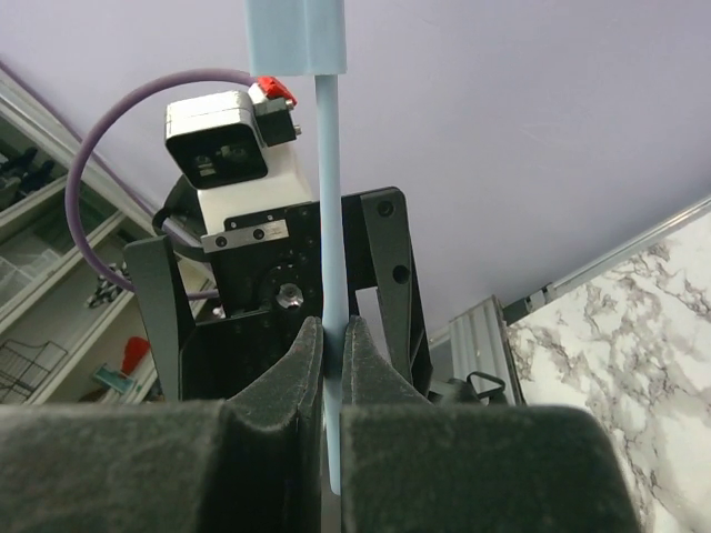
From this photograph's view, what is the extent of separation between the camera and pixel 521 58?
0.523 meters

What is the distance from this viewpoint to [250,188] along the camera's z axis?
22.1 centimetres

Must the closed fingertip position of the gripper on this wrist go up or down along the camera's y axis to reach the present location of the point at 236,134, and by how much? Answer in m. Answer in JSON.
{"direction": "up", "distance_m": 0.081}

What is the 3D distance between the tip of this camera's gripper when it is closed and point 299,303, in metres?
0.082

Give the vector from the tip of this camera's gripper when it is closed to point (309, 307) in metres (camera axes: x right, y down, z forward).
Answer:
(-0.020, 0.000, 0.078)

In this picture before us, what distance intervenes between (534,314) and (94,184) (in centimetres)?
69.7

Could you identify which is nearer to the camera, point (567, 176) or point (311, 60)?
point (311, 60)

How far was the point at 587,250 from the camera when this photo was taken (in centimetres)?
66.1

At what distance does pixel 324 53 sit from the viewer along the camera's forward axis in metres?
0.098

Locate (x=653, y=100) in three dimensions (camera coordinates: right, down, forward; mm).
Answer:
(365, -209, 532)

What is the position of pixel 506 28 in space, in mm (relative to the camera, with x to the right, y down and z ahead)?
(173, -284, 507)

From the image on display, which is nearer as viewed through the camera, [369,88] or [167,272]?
[167,272]

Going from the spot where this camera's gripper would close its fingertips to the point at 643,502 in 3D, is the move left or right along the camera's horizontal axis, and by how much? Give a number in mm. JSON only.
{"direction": "right", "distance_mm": 25}

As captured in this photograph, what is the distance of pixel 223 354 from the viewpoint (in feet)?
0.744

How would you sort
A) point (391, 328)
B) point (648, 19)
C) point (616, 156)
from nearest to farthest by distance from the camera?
1. point (391, 328)
2. point (648, 19)
3. point (616, 156)

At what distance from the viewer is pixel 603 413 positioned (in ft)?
1.534

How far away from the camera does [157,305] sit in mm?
201

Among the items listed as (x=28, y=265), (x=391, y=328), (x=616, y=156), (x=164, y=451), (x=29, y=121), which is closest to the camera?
(x=164, y=451)

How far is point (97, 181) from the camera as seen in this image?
0.664 m

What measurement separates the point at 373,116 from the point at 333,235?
1.649ft

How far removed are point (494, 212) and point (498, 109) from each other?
151 millimetres

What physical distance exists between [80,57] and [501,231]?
0.640m

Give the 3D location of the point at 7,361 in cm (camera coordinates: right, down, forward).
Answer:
(-156.1, 40.8, 190.9)

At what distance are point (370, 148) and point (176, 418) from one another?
0.603 meters

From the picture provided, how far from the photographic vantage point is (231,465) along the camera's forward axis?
45 millimetres

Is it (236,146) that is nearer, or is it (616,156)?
(236,146)

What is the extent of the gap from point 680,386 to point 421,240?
38.0 centimetres
